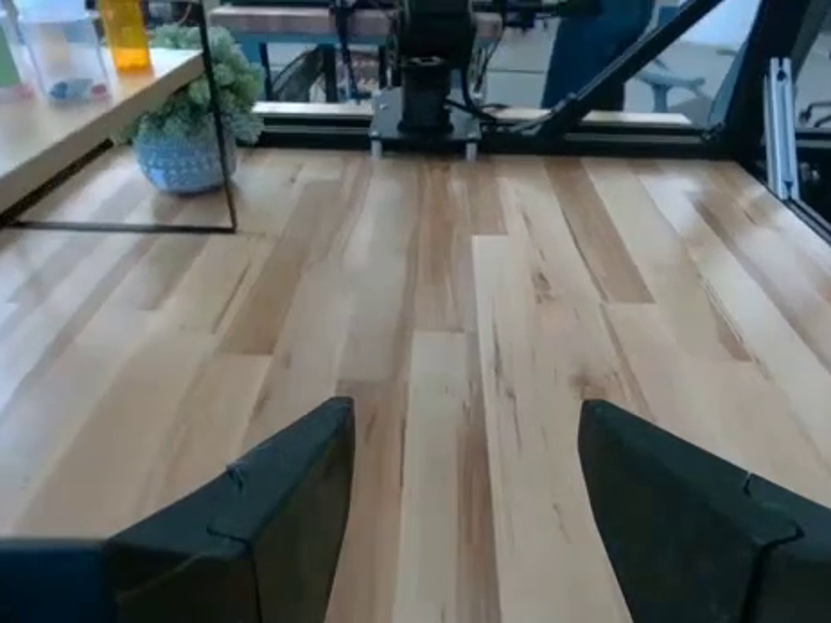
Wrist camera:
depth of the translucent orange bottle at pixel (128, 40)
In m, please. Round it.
The depth is 0.36 m.

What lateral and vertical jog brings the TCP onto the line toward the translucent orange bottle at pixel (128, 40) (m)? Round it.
It needs 0.20 m left and 0.10 m up.

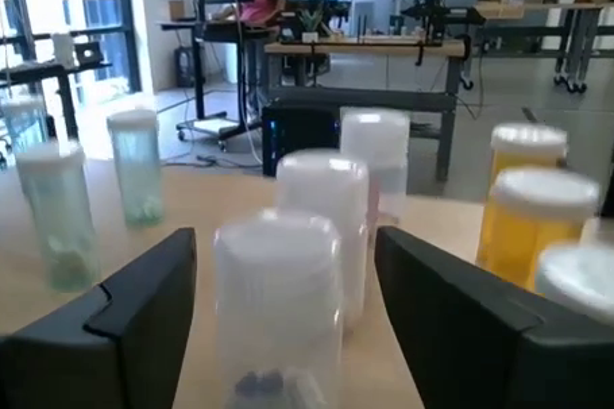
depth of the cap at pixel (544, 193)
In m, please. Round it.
The depth is 0.12 m.

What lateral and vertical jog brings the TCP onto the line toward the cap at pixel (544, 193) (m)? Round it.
It needs 0.07 m right and 0.01 m up.

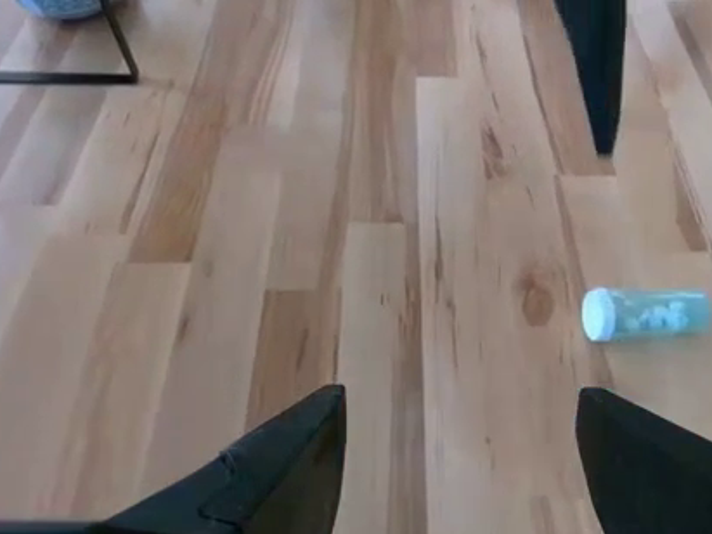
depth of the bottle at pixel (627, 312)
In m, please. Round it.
The depth is 0.29 m.

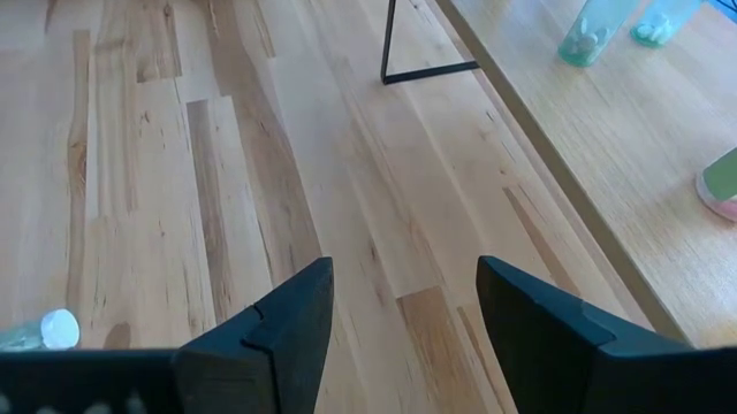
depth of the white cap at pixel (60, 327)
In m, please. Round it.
The depth is 0.24 m.

